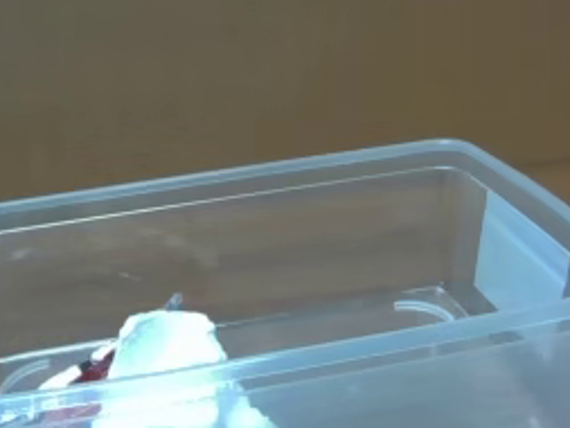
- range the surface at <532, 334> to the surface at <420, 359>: 4.5 cm
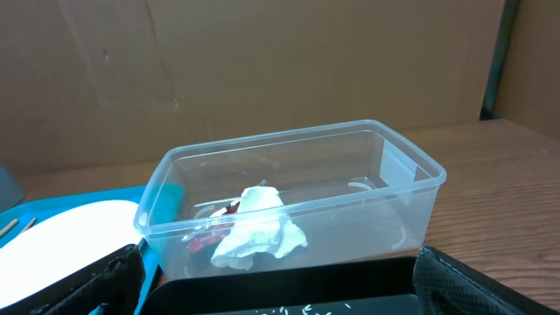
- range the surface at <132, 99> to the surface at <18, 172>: 32.5 cm
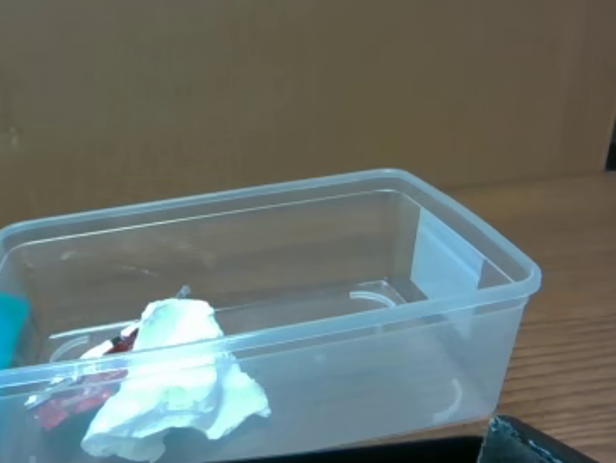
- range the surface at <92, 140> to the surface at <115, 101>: 4.9 cm
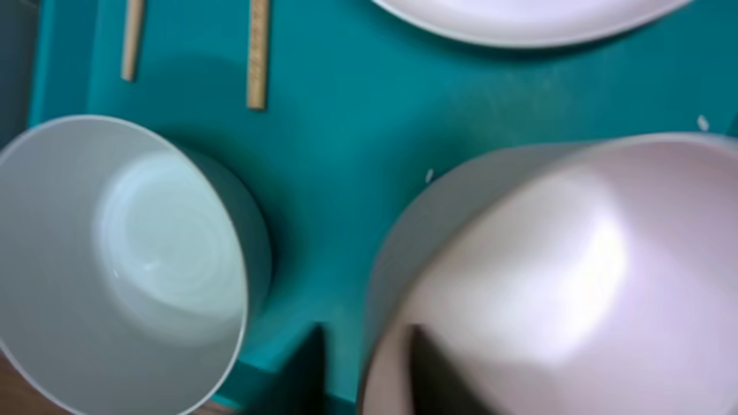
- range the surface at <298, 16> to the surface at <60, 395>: 18.3 cm
